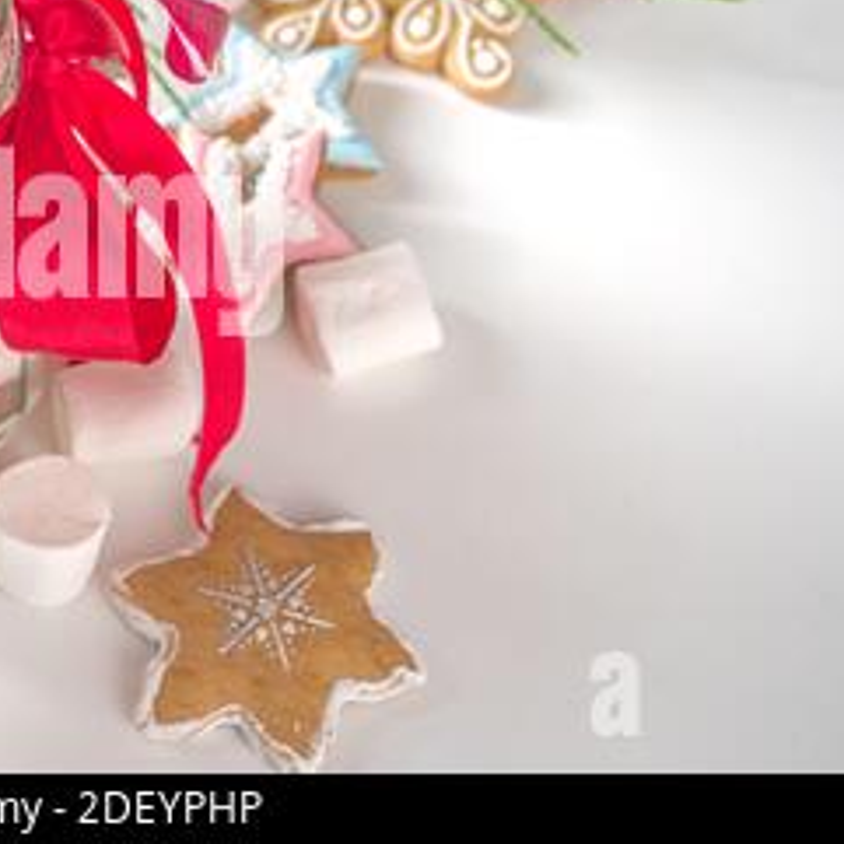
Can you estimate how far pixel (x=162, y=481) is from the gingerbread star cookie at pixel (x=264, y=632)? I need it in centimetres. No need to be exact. 5 centimeters
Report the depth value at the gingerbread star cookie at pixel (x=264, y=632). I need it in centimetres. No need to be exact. 66 centimeters
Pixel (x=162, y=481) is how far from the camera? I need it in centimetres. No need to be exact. 69 centimeters
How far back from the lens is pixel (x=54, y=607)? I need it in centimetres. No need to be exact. 67 centimeters
